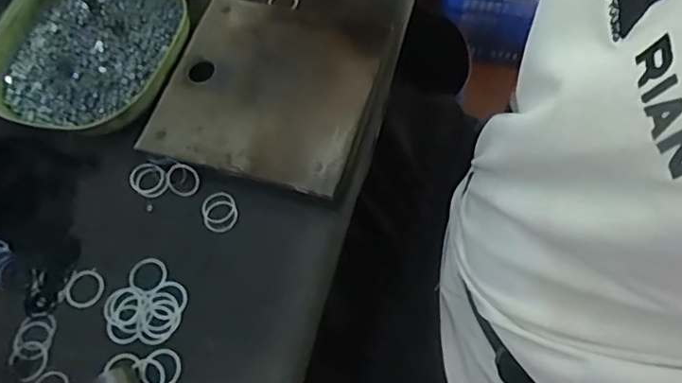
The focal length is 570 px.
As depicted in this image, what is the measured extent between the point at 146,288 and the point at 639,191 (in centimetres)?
30.9

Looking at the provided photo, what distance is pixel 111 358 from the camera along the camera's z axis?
373mm

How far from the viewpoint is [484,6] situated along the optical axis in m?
1.158

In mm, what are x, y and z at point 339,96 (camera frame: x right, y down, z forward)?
(-1, -68, 414)

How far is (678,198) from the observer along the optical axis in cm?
20.8

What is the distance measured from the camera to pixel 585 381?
349 mm

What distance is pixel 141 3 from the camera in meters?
0.498

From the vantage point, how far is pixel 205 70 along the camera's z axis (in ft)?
1.458

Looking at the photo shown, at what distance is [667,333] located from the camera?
0.978ft

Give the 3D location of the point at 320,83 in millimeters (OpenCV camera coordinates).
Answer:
(-15, -79, 422)

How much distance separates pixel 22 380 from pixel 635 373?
14.79 inches

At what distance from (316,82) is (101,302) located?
8.27 inches

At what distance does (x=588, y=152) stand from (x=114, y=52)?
385 mm

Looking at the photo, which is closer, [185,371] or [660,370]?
[660,370]

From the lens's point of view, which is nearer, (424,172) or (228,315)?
(228,315)

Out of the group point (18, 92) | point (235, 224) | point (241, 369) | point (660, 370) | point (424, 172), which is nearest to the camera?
point (660, 370)

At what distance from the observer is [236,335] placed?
1.224 feet

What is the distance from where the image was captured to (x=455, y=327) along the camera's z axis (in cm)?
48.2

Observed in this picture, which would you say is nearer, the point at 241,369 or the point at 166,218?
the point at 241,369

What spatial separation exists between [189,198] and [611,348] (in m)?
0.297

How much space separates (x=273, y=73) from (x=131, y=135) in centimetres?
11.2

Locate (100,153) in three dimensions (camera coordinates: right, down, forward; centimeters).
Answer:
(-17.2, -2.7, 42.8)

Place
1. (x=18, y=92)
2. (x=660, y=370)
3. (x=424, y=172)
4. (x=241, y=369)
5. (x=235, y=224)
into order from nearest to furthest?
1. (x=660, y=370)
2. (x=241, y=369)
3. (x=235, y=224)
4. (x=18, y=92)
5. (x=424, y=172)
